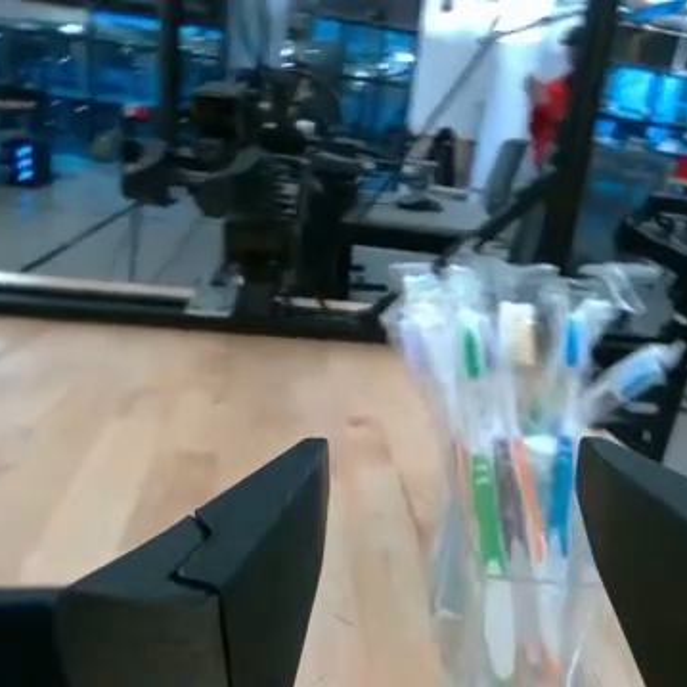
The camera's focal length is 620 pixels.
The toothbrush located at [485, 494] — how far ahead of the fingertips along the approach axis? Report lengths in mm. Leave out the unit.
156

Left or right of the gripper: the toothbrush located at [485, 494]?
right

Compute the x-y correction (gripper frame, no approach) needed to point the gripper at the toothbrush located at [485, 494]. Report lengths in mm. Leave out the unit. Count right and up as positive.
[33, -109]

